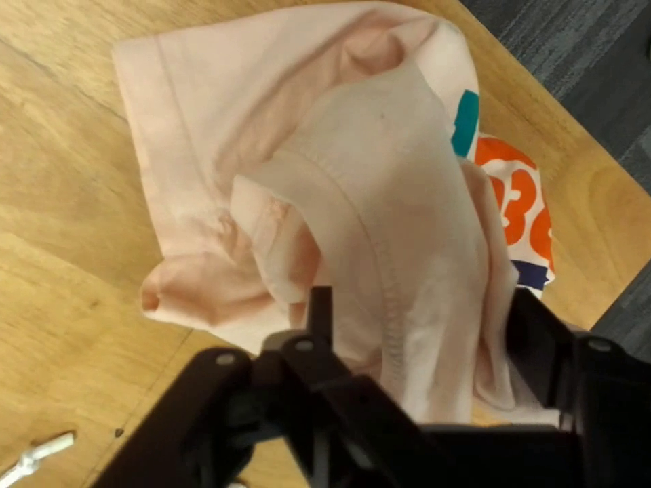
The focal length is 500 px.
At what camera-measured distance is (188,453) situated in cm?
8.7

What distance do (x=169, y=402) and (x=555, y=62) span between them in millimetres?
1275

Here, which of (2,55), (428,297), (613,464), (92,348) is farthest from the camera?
(92,348)

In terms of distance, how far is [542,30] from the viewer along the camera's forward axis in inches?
43.89

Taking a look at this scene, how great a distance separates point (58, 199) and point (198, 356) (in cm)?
16.0

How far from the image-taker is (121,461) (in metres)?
0.09

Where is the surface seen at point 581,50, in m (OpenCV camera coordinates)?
(0.595, -0.451, 1.155)

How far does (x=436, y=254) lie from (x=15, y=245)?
201mm

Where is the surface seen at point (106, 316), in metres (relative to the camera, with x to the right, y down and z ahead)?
(-0.114, 0.038, 0.260)

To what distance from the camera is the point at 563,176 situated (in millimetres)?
292

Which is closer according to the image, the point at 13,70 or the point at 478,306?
the point at 478,306

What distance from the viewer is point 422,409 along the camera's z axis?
0.503 feet

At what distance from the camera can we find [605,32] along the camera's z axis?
45.45 inches

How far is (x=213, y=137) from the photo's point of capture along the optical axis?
0.726 ft

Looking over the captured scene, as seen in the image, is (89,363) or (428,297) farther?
(89,363)

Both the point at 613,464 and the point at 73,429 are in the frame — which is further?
the point at 73,429

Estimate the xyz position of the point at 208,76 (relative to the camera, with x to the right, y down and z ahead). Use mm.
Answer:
(-51, -73, 218)

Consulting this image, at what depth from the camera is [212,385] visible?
10.5 centimetres

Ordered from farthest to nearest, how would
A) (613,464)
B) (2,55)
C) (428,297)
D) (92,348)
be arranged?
(92,348), (2,55), (428,297), (613,464)

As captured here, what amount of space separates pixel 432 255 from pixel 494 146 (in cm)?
10.7

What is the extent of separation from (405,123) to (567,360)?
8.3 centimetres

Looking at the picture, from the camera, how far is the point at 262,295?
246 millimetres

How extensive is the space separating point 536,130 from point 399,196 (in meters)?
0.17
